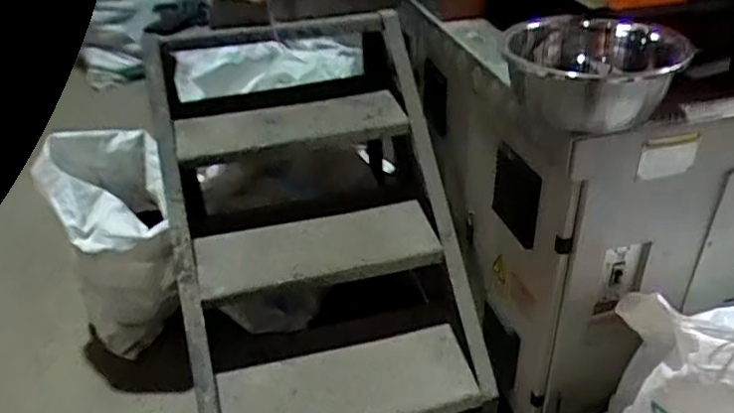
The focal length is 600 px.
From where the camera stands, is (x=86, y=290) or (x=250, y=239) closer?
(x=250, y=239)

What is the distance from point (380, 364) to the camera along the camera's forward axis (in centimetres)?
132.2

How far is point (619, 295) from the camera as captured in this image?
42.45 inches

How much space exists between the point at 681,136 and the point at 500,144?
309 mm

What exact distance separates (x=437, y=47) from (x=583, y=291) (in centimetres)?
61.0

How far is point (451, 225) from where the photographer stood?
1404 mm

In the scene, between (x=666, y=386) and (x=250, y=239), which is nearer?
(x=666, y=386)

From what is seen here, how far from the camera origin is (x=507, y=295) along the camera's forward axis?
46.56 inches

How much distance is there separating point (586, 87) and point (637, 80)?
0.209 ft

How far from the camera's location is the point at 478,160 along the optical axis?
1268 millimetres

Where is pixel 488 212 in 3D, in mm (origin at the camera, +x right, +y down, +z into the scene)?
(250, 13, 1222)

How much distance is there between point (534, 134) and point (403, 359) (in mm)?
634

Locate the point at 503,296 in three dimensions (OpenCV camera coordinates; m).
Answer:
(0.276, 0.181, 1.200)

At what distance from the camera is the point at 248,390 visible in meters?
1.259

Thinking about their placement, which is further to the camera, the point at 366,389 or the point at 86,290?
the point at 86,290

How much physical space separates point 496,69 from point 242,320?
926mm

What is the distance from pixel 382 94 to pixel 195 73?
1.166 meters

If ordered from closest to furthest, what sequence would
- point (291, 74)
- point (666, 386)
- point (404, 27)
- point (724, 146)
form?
point (666, 386), point (724, 146), point (404, 27), point (291, 74)

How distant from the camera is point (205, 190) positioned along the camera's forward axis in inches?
67.87

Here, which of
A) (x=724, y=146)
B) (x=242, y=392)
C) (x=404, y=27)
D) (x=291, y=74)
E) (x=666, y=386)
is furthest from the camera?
(x=291, y=74)

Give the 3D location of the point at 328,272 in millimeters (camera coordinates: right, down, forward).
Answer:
(-84, 146, 1312)

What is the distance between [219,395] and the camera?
1.228 meters

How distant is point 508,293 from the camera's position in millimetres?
1179
